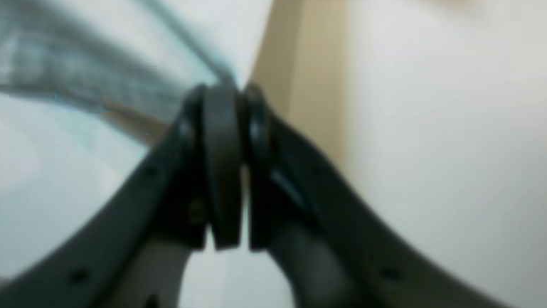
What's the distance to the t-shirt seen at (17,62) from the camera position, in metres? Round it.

About 0.14 metres.

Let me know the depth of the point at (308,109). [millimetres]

About 173 millimetres.

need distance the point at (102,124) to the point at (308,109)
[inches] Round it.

About 3 inches.

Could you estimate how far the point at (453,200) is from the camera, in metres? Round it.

About 0.18 metres.

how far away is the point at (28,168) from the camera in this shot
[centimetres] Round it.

About 15 centimetres.

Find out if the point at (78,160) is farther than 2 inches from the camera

Yes.

